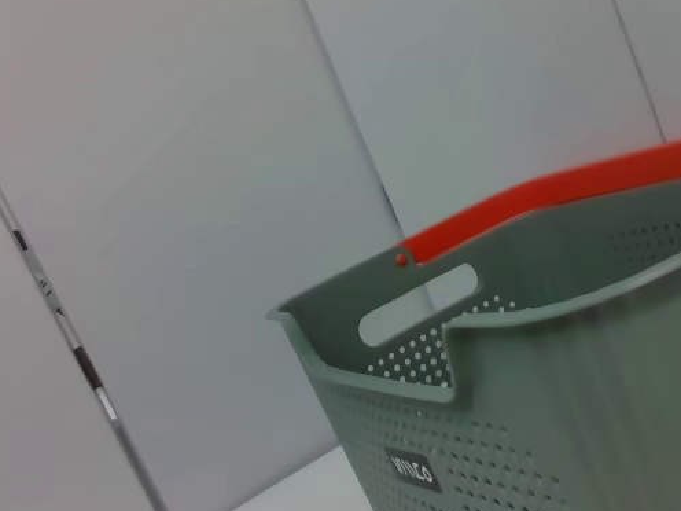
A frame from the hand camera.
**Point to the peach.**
I don't see any peach in this image.

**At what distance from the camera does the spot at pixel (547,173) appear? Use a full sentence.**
The depth of the spot at pixel (547,173) is 68.5 cm.

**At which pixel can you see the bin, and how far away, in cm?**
(580,399), 29.3 cm

